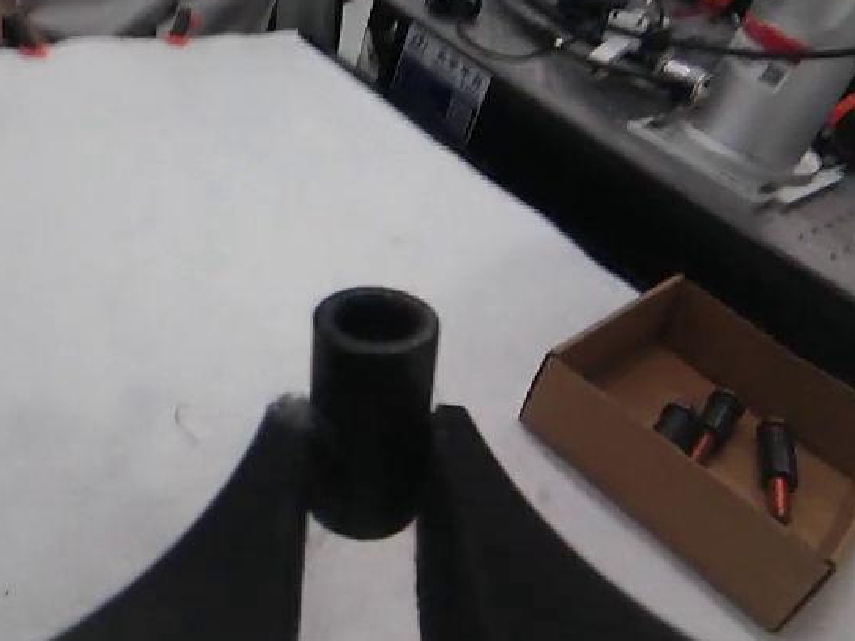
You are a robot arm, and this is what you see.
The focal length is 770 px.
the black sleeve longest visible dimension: 3.7 cm
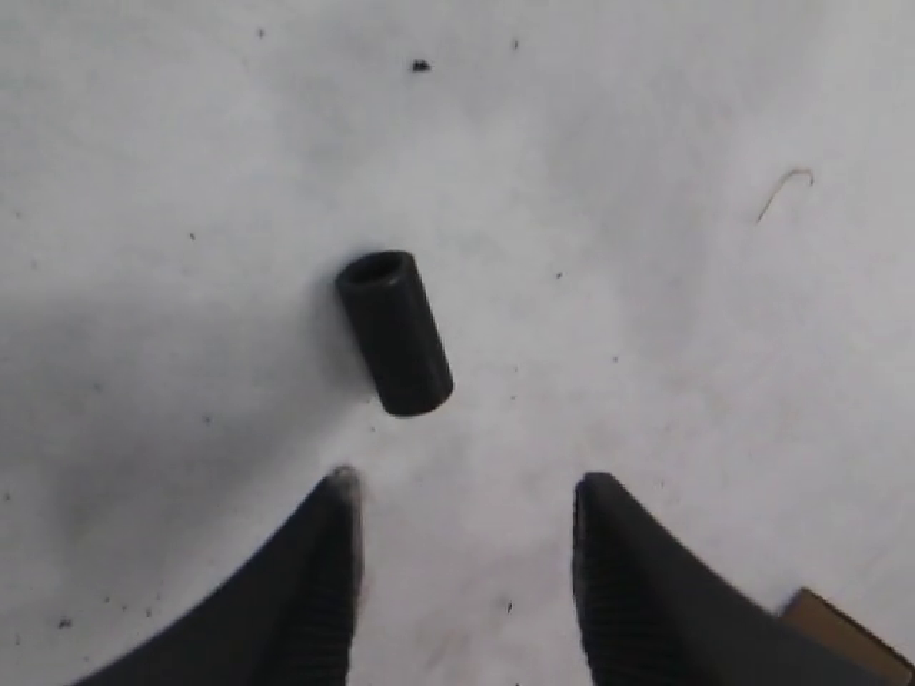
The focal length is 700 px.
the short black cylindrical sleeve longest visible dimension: 3.7 cm
